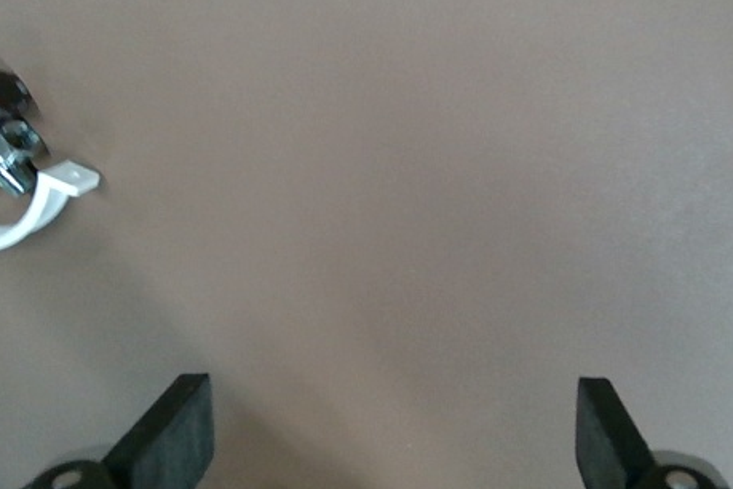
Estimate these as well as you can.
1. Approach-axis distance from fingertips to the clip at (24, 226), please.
23.8 cm from the fingertips.
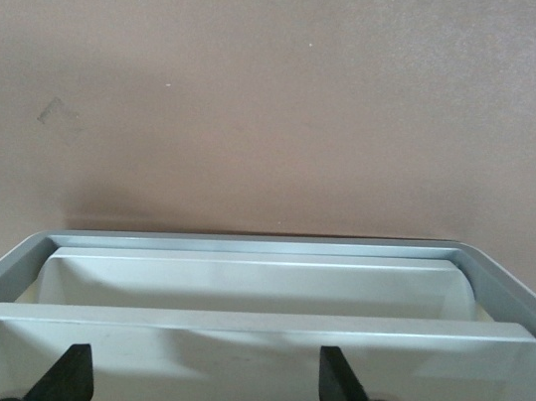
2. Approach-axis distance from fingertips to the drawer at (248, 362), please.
1.3 cm from the fingertips.
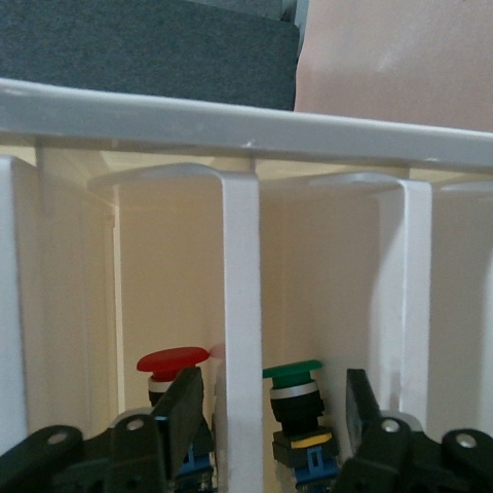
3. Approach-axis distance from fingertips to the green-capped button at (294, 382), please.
6.5 cm from the fingertips.
